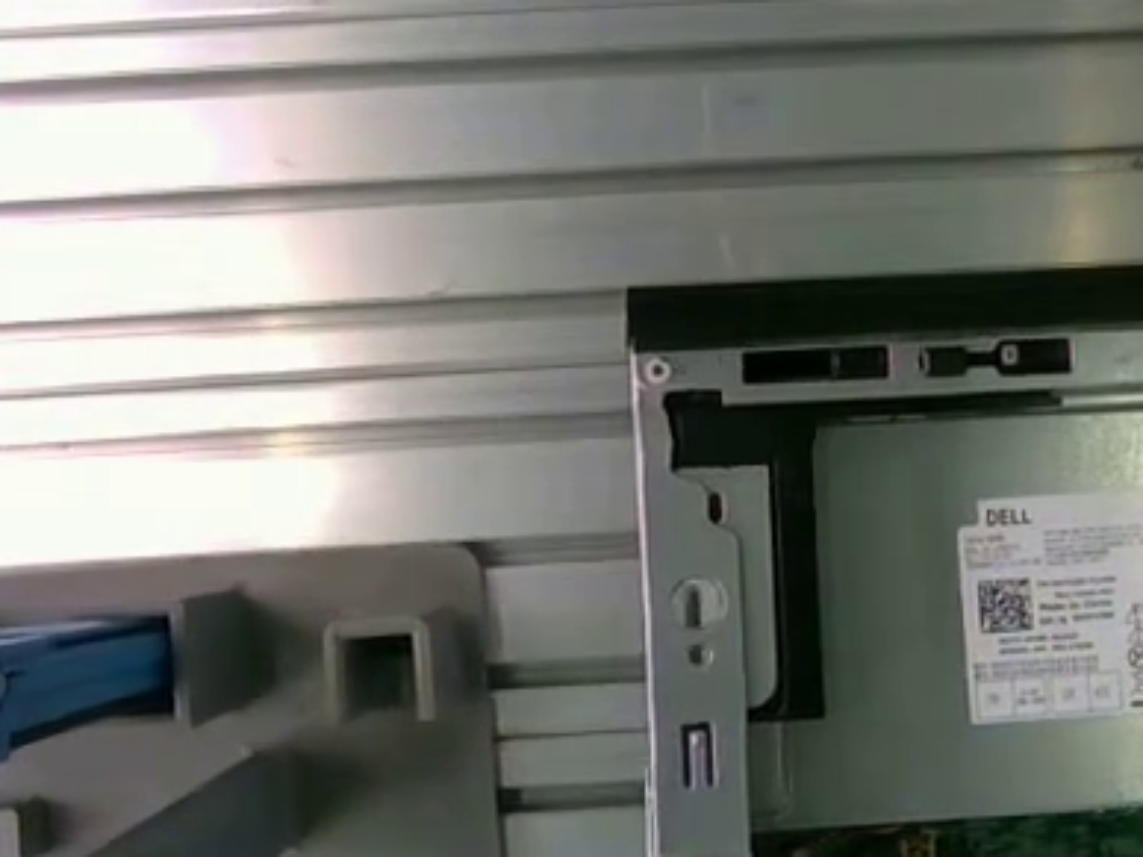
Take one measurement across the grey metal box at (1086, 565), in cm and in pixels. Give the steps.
Real size ≈ 7.4 cm
Edges: (1076, 413), (1102, 804)
Size in the image = √((1102 - 1076)² + (804 - 413)²) = 392 px
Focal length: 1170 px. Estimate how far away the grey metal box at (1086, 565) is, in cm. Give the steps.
Depth = focal length · real size / size in the image = 1170 · 7.4 / 392 = 22.1 cm
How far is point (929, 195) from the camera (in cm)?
38.4
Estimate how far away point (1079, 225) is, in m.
0.385
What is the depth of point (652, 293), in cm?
20.9
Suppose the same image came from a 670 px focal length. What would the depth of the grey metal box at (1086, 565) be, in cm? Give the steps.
Depth = focal length · real size / size in the image = 670 · 7.4 / 392 = 12.6 cm
